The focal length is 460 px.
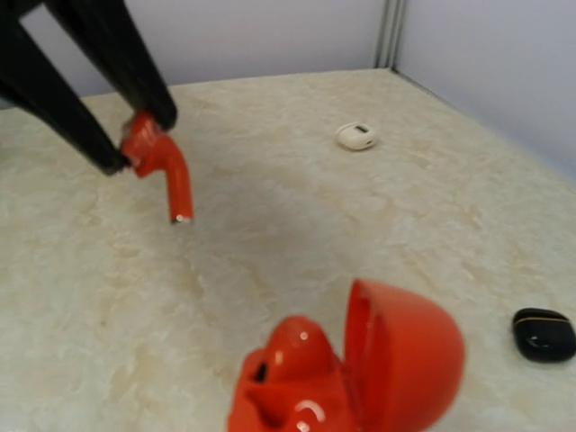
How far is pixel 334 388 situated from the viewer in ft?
0.251

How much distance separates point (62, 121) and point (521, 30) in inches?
28.10

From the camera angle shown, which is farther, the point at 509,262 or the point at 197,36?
the point at 197,36

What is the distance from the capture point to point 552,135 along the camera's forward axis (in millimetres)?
619

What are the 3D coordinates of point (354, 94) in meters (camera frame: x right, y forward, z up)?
(0.117, 0.746, 0.203)

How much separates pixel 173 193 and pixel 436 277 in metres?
0.333

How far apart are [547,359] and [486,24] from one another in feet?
1.872

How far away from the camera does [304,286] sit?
37.8 centimetres

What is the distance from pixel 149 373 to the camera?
0.297m

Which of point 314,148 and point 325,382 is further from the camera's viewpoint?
point 314,148

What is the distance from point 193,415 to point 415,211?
0.313m

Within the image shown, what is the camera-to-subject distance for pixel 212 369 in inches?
12.01

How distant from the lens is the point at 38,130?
567mm

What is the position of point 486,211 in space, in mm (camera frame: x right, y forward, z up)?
(228, 490, 5)

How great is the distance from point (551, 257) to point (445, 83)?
18.23 inches

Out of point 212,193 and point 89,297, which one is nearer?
point 89,297

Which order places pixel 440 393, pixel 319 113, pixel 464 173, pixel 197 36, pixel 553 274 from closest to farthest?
pixel 440 393, pixel 553 274, pixel 464 173, pixel 319 113, pixel 197 36

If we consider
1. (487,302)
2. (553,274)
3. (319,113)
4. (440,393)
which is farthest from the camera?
(319,113)

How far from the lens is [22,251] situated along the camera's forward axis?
0.378m

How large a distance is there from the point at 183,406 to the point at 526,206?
1.452 feet

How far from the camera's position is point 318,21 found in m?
0.818

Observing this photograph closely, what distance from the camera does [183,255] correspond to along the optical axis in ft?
1.300

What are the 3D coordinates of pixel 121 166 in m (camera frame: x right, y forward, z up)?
(-0.042, 0.114, 0.013)
